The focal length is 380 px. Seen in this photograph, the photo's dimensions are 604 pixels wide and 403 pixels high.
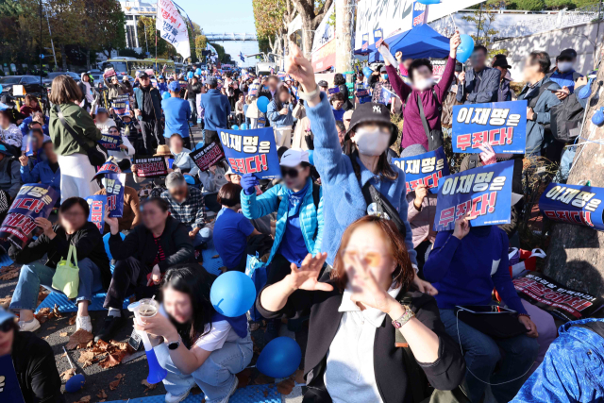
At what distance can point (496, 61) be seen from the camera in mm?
6117

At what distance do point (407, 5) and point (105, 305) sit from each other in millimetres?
7145

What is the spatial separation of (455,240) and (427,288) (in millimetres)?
690

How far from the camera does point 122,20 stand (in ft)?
187

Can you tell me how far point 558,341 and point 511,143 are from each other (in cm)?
194

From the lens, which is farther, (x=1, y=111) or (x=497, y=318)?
(x=1, y=111)

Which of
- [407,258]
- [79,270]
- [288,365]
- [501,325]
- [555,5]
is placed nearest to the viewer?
[407,258]

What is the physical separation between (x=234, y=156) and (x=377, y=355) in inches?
94.5

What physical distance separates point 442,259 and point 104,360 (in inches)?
110

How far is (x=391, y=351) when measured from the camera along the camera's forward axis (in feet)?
5.44

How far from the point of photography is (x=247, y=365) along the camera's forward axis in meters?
2.97

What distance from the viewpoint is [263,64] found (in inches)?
1449

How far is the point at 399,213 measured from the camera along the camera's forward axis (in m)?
2.28

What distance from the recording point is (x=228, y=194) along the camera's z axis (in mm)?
3693

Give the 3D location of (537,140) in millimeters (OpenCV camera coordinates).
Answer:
(3319, -865, 5309)

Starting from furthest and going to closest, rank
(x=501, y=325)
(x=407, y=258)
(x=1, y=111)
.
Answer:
(x=1, y=111) > (x=501, y=325) > (x=407, y=258)

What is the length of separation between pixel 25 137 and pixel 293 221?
623 centimetres

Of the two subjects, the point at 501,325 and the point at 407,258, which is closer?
the point at 407,258

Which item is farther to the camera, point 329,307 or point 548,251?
point 548,251

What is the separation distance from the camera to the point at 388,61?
168 inches

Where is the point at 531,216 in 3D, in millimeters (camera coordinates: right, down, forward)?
(3077, 202, 5043)

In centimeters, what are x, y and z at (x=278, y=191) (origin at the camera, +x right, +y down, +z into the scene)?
(-19, -8, 303)

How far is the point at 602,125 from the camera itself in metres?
3.05
